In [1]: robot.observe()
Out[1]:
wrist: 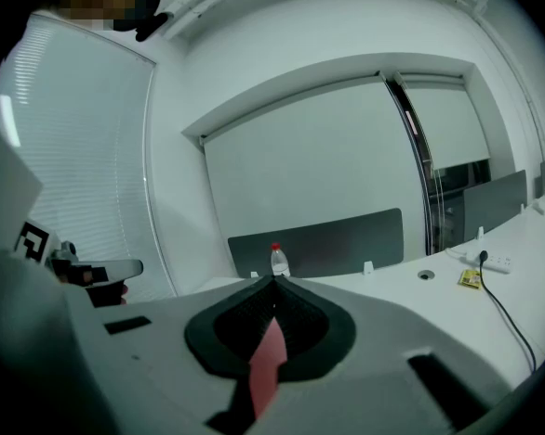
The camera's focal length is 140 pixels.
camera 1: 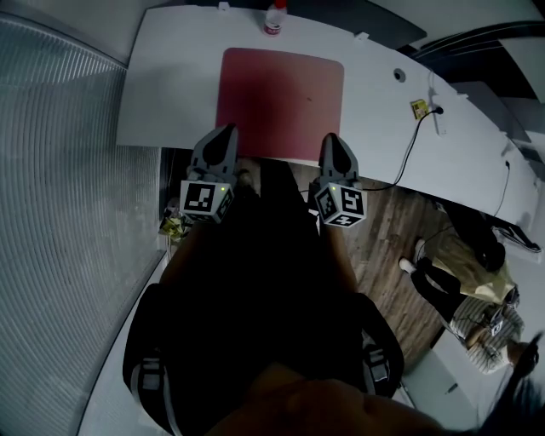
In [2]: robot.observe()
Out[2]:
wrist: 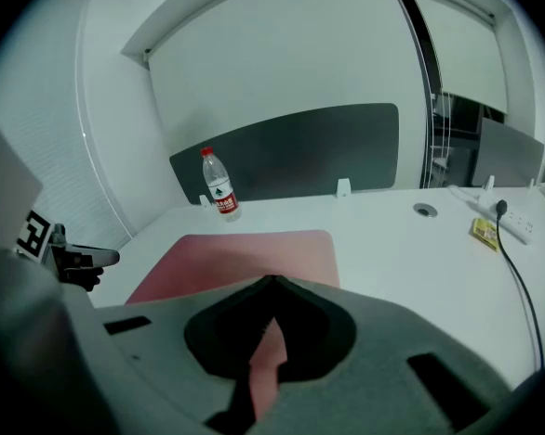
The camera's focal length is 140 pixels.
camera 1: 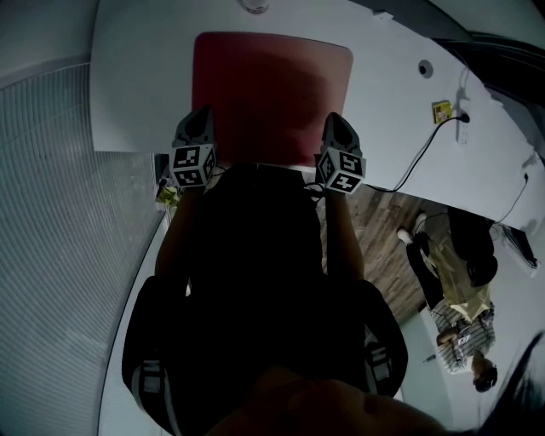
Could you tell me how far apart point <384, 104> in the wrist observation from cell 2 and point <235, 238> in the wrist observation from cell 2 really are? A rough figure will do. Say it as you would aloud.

Fifty centimetres.

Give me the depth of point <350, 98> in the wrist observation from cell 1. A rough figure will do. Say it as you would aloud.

Fifty-six centimetres.

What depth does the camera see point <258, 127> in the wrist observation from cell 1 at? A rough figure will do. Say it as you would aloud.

Seventy-six centimetres.

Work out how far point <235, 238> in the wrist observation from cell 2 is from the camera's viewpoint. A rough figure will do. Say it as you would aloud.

Thirty-four centimetres.

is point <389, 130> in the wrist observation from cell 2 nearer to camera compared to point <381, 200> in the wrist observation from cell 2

Yes.

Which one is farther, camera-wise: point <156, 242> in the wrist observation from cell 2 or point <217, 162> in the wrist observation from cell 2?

Point <156, 242> in the wrist observation from cell 2.

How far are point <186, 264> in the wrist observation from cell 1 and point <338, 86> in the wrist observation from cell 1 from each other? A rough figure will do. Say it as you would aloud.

One hundred thirty-five centimetres.

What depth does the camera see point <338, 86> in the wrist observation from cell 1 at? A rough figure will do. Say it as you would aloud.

Fifty-seven centimetres.

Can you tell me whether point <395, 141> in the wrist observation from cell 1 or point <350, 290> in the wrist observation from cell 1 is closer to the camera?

Point <350, 290> in the wrist observation from cell 1.

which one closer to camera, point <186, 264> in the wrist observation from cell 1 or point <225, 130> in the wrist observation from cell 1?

Point <186, 264> in the wrist observation from cell 1.

